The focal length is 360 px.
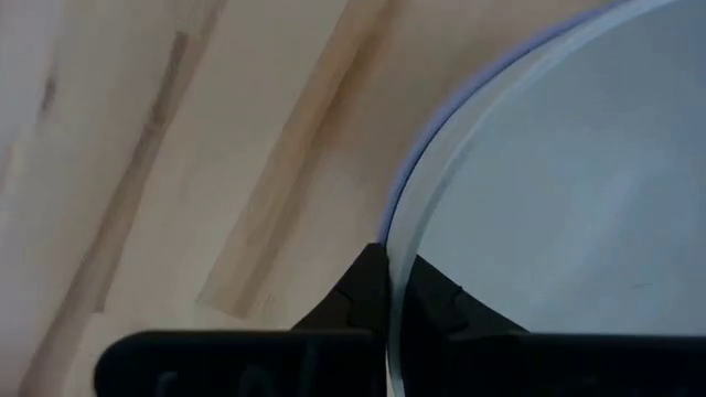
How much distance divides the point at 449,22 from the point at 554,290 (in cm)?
11.6

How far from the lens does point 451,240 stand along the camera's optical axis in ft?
0.376

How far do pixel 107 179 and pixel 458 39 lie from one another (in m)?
0.169

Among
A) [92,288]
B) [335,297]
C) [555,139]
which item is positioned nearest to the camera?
[335,297]

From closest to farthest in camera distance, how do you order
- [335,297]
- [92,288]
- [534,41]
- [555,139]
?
1. [335,297]
2. [555,139]
3. [534,41]
4. [92,288]

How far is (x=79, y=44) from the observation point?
0.139m

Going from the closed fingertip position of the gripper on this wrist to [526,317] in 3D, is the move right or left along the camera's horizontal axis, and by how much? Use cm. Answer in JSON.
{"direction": "right", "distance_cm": 5.2}

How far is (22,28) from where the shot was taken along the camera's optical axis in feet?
0.444

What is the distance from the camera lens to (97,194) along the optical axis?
164 mm

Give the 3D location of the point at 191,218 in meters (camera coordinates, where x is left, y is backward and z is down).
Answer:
(0.080, -0.174, 0.008)

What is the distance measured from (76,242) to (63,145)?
4.8 centimetres

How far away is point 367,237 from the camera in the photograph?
0.620 feet

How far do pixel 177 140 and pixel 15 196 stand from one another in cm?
7.8

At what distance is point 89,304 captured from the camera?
7.33 inches

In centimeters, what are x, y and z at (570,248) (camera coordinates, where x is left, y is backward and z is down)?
(-7.8, -12.8, 1.7)

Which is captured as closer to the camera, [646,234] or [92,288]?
[646,234]

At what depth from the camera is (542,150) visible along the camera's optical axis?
0.112 metres

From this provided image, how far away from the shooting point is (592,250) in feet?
0.424

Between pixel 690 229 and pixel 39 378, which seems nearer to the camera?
pixel 690 229

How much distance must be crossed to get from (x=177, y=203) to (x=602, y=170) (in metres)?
0.176

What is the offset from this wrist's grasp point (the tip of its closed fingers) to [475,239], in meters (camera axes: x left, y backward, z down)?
(-0.030, -0.008, -0.007)

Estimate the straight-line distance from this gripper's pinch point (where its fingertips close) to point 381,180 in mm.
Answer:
74

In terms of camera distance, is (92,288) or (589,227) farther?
(92,288)

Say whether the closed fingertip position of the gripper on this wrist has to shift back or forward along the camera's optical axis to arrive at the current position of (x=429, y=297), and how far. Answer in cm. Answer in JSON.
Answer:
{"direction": "back", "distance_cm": 3.9}

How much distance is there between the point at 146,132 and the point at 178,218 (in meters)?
0.043

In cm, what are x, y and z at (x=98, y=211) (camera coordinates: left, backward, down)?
(12.1, -16.7, 0.4)

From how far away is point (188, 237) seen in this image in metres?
0.177
